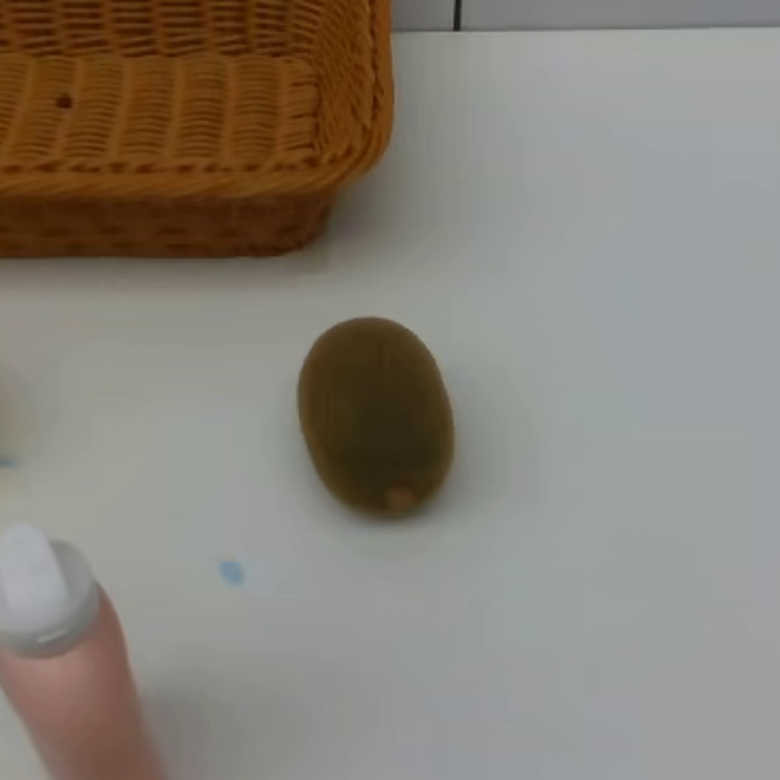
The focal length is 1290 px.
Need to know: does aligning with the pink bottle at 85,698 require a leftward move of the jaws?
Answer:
yes
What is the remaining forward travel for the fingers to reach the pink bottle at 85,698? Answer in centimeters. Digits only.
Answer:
16.4
